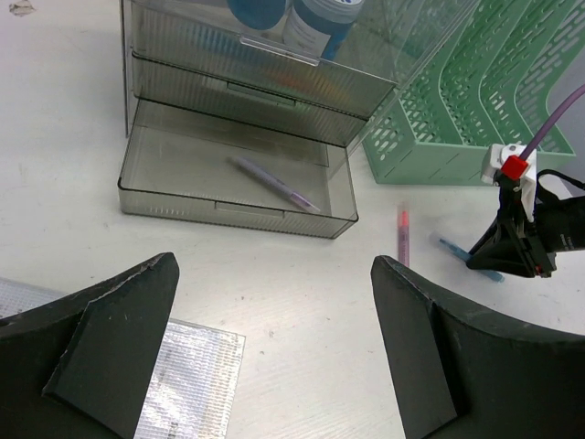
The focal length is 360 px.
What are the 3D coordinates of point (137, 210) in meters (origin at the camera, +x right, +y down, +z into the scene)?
(-0.145, -0.012, 0.351)

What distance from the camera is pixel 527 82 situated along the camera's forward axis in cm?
60.0

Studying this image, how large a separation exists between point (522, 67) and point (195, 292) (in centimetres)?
58.1

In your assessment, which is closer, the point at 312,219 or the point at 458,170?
the point at 312,219

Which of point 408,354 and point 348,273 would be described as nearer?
point 408,354

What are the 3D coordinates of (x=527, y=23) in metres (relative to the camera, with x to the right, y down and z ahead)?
(0.367, -0.302, 0.538)

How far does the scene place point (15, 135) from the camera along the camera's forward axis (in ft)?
1.158

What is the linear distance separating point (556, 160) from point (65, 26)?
712 millimetres

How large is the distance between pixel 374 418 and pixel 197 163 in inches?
12.85

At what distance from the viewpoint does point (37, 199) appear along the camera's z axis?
1.091ft

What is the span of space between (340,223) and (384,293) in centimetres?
26.4

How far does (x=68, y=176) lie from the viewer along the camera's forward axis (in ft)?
1.156

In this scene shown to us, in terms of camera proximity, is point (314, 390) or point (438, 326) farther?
point (314, 390)

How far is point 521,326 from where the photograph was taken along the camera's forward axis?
7.5cm

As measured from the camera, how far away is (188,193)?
391 mm

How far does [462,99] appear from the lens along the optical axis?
21.52 inches

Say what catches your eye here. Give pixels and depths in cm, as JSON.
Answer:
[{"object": "pink pen", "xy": [402, 236], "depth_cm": 46.5}, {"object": "purple pen", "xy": [275, 183], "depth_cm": 43.5}]

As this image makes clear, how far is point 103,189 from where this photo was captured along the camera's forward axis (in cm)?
35.9
